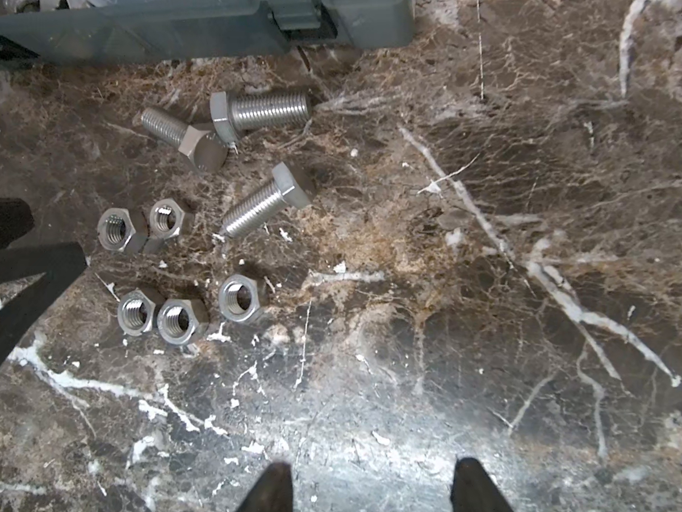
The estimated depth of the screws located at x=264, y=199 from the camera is 20.5 centimetres.
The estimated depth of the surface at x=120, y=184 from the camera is 25.1 centimetres.
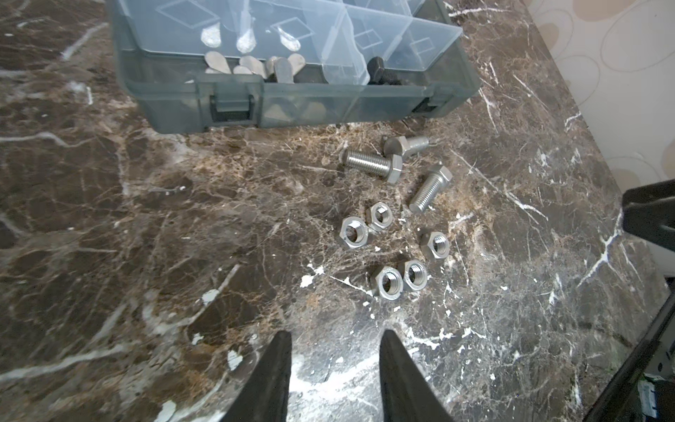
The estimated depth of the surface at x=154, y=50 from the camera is 17.0 centimetres.
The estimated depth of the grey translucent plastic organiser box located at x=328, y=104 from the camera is 18.3 centimetres.
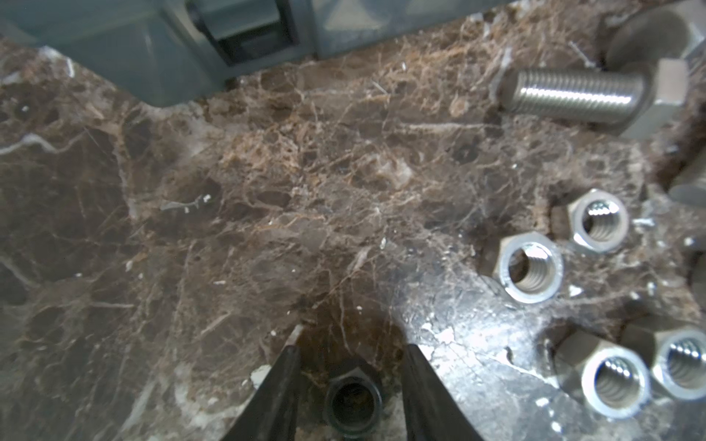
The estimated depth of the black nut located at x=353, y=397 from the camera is 9.7 centimetres.
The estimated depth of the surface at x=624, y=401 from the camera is 8.8 centimetres.
